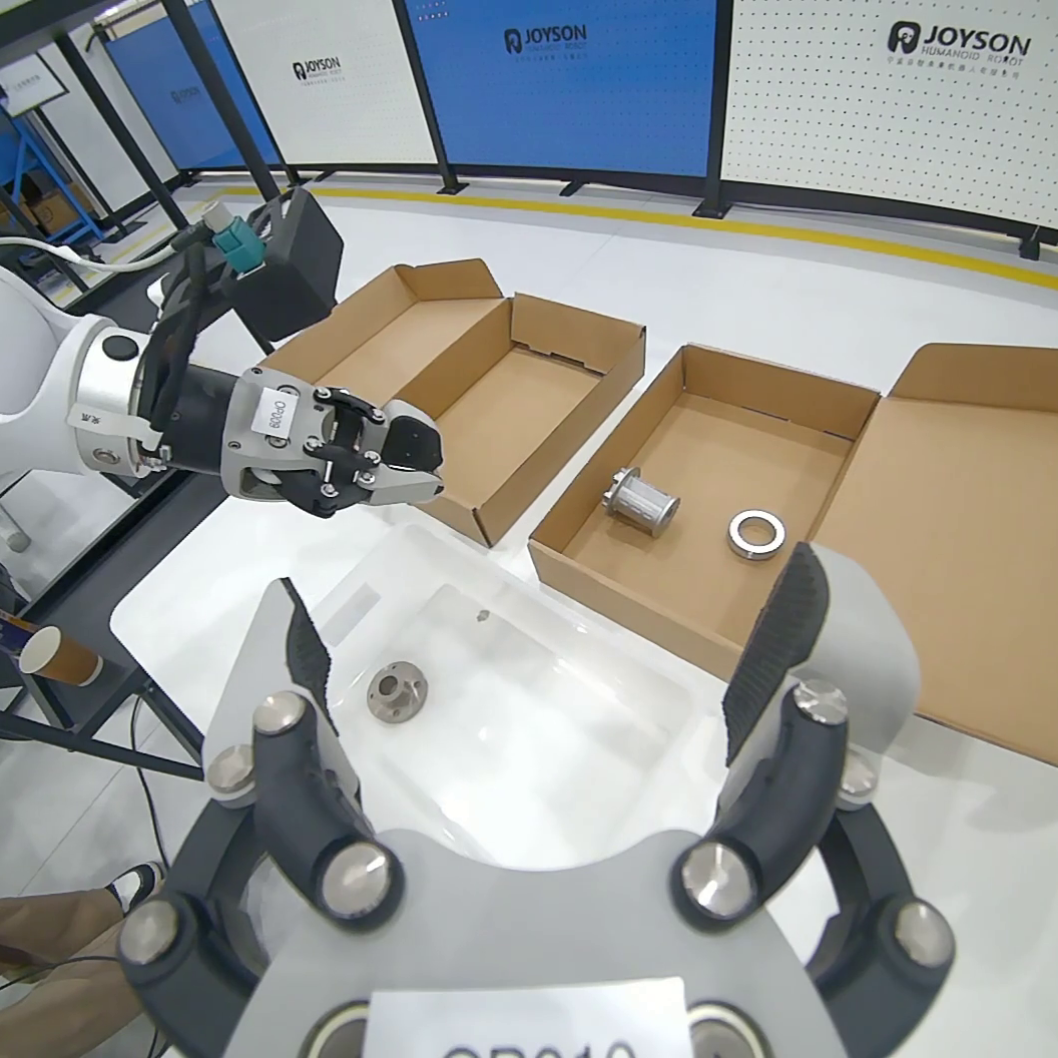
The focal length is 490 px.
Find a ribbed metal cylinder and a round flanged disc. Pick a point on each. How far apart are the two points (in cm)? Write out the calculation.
Ribbed metal cylinder: pixel (641, 505), depth ≈ 44.7 cm
Round flanged disc: pixel (397, 690), depth ≈ 41.9 cm
Offset across the image ≈ 26.6 cm
Depth offset = 44.7 - 41.9 = 2.8 cm
Distance = √(offset across the image² + depth offset²) = √(26.6² + 2.8²) = 26.7 cm
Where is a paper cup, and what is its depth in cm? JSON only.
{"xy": [58, 658], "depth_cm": 62.9}
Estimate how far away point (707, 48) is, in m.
1.15
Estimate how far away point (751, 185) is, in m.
1.36
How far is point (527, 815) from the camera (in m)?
0.37
